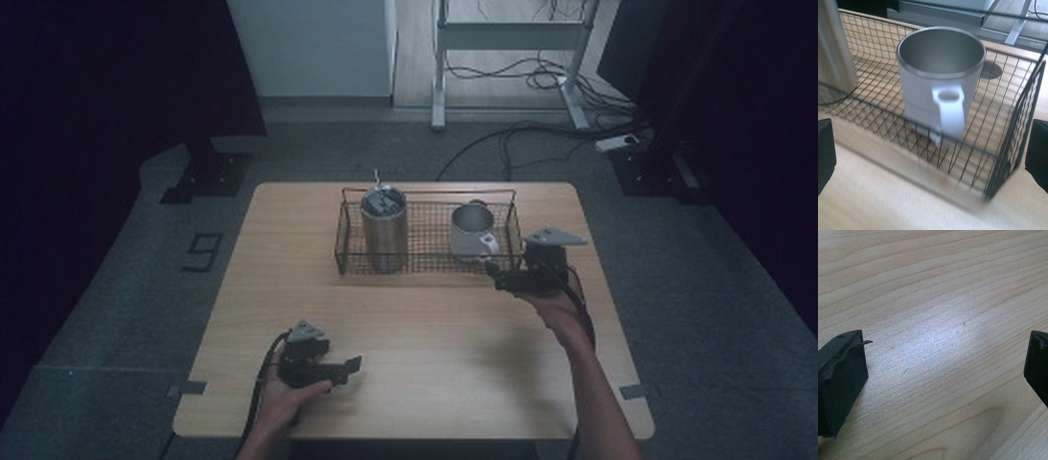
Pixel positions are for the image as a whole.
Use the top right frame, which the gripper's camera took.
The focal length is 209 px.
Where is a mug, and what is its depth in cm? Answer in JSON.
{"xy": [942, 82], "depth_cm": 18.0}
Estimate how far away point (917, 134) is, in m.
0.264
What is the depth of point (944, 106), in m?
0.180
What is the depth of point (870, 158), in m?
0.246
